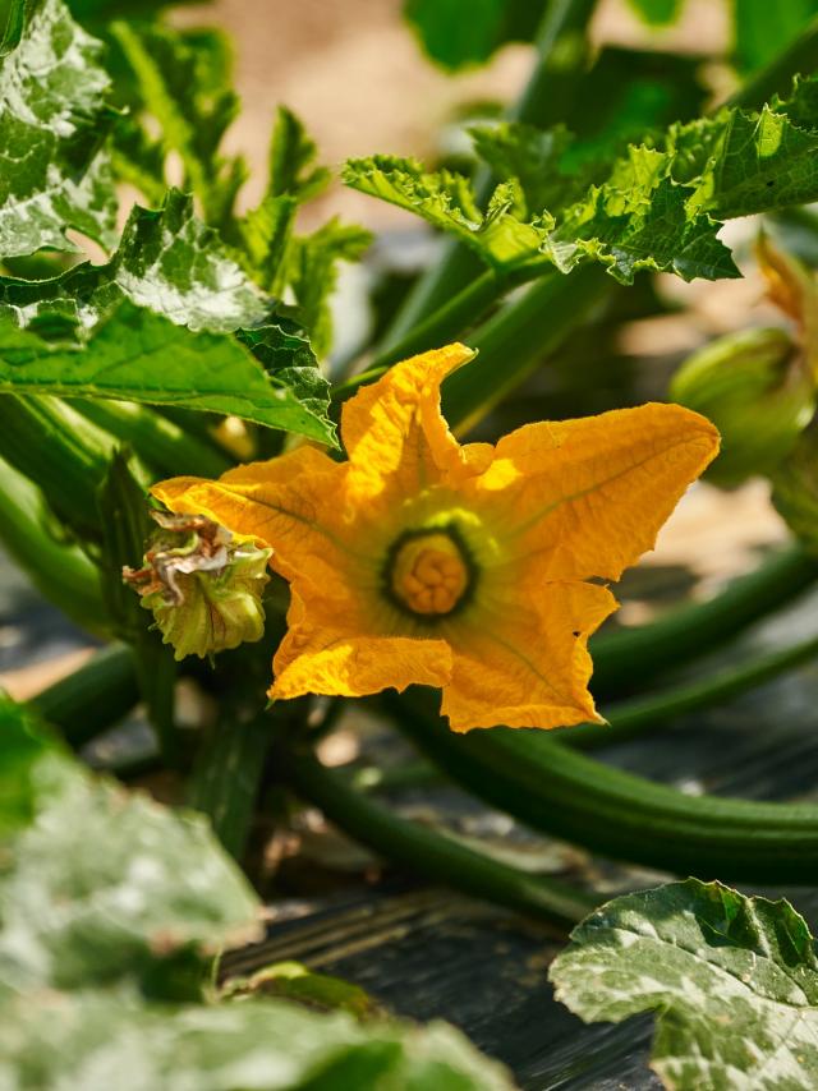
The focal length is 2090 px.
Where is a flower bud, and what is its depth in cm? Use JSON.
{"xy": [201, 585], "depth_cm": 45.7}
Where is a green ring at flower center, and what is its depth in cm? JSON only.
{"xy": [430, 572], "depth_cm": 49.8}
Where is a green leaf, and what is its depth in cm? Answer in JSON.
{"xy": [184, 109], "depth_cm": 55.7}
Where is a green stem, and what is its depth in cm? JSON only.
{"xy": [432, 848], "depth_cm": 56.6}
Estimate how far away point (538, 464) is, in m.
0.469
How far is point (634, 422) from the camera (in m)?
0.463
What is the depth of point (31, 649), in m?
0.735
